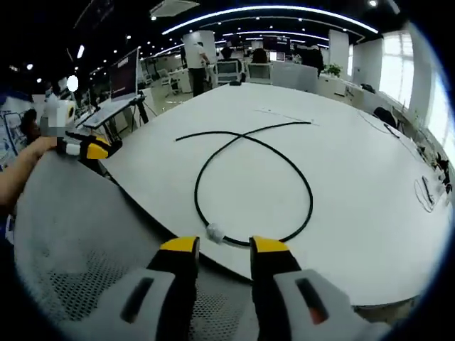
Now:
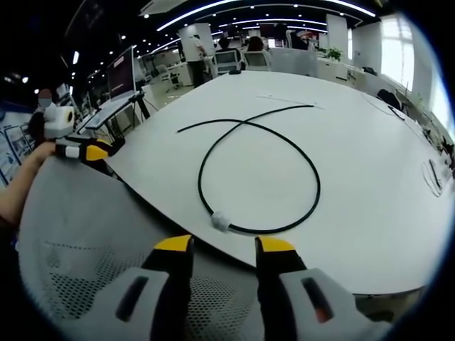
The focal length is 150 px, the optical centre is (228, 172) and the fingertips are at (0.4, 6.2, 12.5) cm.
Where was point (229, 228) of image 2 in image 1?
[223, 240]
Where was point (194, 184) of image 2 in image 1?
[190, 194]
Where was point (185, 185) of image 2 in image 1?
[182, 194]
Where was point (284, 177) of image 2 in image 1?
[277, 192]
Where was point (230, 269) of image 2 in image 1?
[223, 279]
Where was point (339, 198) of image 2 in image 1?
[331, 213]
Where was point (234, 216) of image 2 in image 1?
[229, 228]
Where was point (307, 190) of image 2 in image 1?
[300, 205]
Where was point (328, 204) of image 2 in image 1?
[321, 219]
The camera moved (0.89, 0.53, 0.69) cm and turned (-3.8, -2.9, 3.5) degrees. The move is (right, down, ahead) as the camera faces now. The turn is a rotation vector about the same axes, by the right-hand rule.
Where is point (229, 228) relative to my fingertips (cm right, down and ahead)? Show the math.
In image 1: (223, 240)
Lens distortion: small
Without the rotation = (223, 240) rotated by (3.8, 2.9, -3.5) degrees = (234, 228)
Parallax in x = 234 - 229 = 5 px, too small to triangulate
Depth ≈ 23.2 cm
Right of the camera ≈ 0.2 cm
Down from the camera ≈ 9.1 cm
Offset = (right, down, depth) - fingertips = (0.2, 9.1, 23.2) - (0.4, 6.2, 12.5) = (-0.2, 2.9, 10.7) cm
Is that point where the fingertips would close? no
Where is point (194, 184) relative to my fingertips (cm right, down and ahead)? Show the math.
In image 1: (190, 194)
Lens distortion: small
Without the rotation = (190, 194) rotated by (3.8, 2.9, -3.5) degrees = (199, 186)
Parallax in x = 199 - 194 = 5 px, too small to triangulate
Depth ≈ 30.7 cm
Right of the camera = (x - centre x) * depth / focal length = (194 - 228) * 30.7 / 150 = -7.0 cm
Down from the camera = (y - centre y) * depth / focal length = (184 - 172) * 30.7 / 150 = 2.5 cm
Offset = (right, down, depth) - fingertips = (-7.0, 2.5, 30.7) - (0.4, 6.2, 12.5) = (-7.4, -3.7, 18.2) cm
Is that point where the fingertips would close? no
